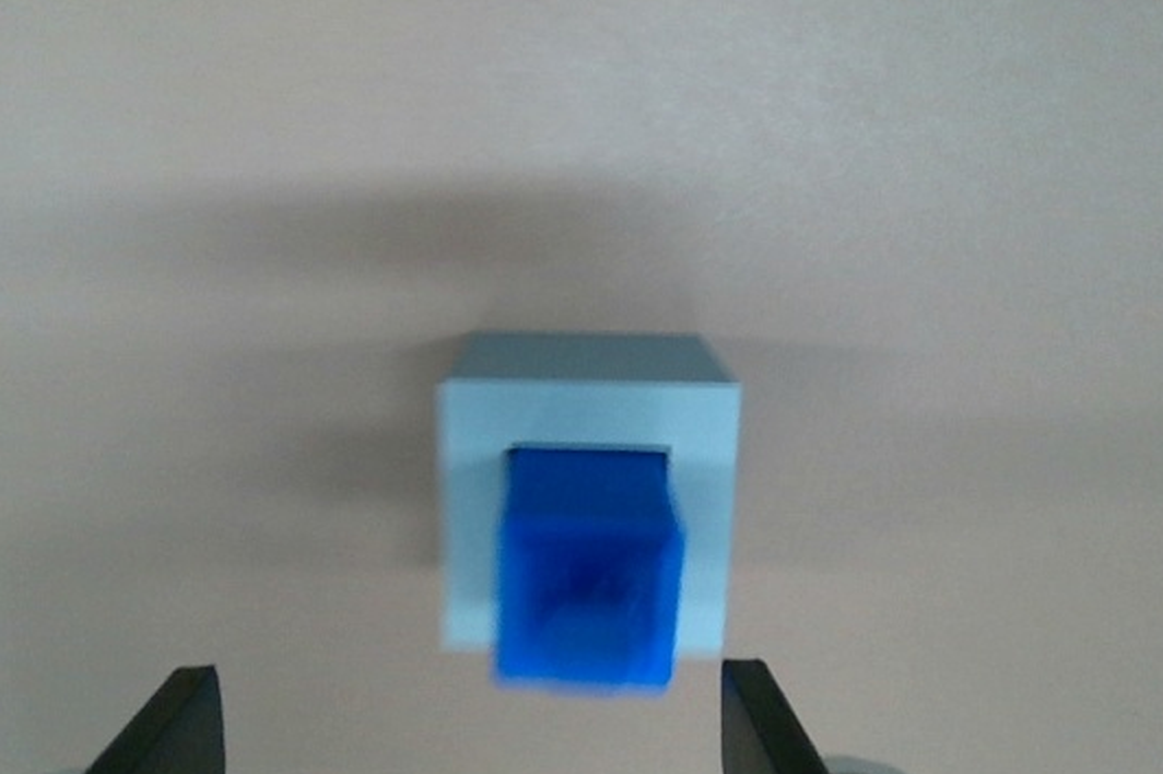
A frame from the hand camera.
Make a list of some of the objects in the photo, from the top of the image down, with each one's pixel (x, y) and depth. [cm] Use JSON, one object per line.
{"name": "light blue block", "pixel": [670, 394], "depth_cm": 25.5}
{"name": "blue block", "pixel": [591, 538], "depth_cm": 21.0}

